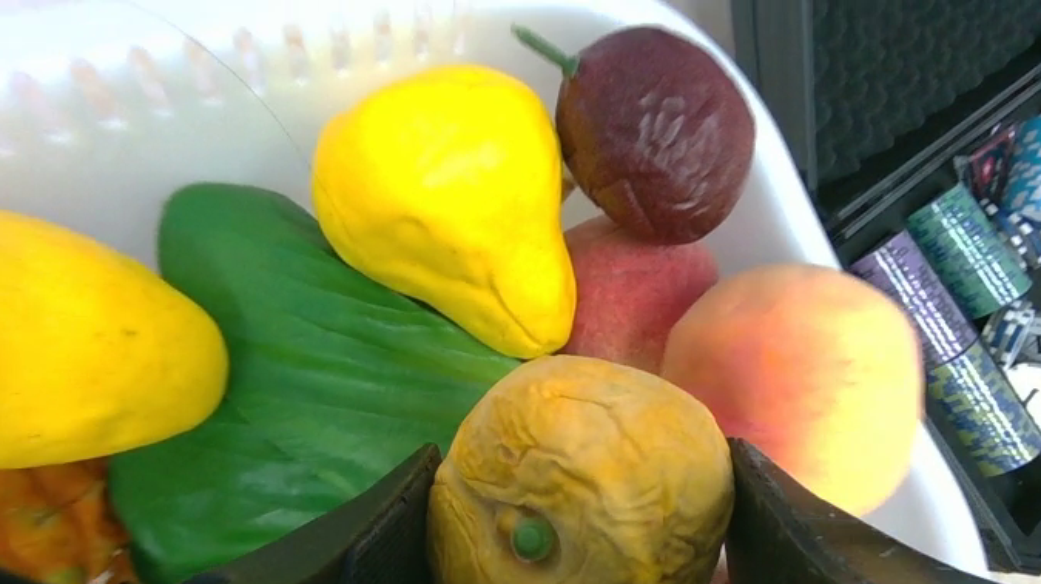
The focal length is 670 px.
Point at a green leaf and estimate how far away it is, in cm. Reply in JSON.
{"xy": [361, 373], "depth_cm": 19.0}
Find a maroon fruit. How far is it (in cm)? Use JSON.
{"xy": [651, 111], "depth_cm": 17.5}
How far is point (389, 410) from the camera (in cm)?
19.0
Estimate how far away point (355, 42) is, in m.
0.179
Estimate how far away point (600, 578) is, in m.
0.107
